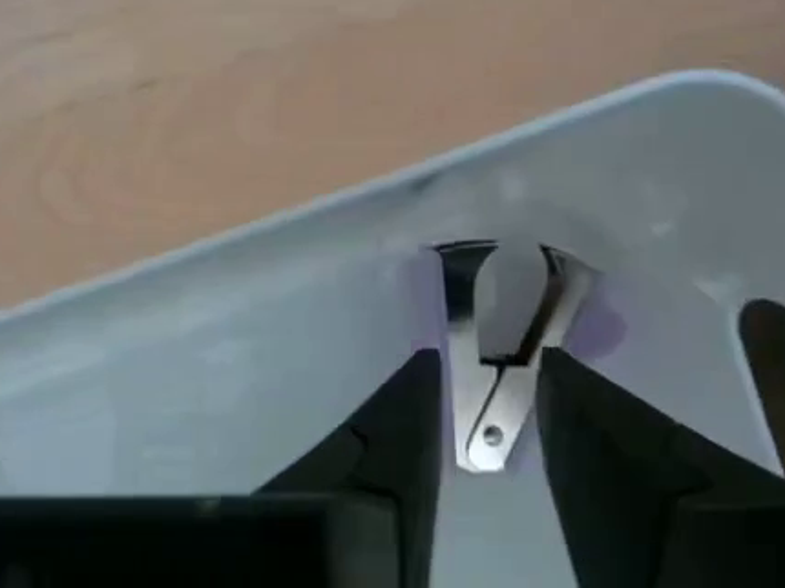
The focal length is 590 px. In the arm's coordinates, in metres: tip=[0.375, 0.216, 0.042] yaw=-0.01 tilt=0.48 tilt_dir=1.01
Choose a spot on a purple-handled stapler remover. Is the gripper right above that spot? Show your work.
Purple-handled stapler remover: at (502, 342)
Spot straight below the gripper: (428, 349)
Offset right in the picture ~ 0.018 m
Offset up in the picture ~ 0.002 m
Picture right, in the arm's axes = (cos(yaw), sin(yaw)) = (cos(-0.01), sin(-0.01)) = (1.000, -0.010)
Picture up, in the arm's axes = (-sin(yaw), cos(yaw)) = (0.010, 1.000)
Move = offset right * picture right + offset up * picture up = 0.018 * (1.000, -0.010) + 0.002 * (0.010, 1.000) = (0.018, 0.002) m
Goal = tip + move = (0.375, 0.216) + (0.018, 0.002) = (0.393, 0.218) m
Length of the move = sqrt(0.018**2 + 0.002**2) = 0.018 m
Lined up (within 0.02 m)? 0.018 < 0.02, so yes
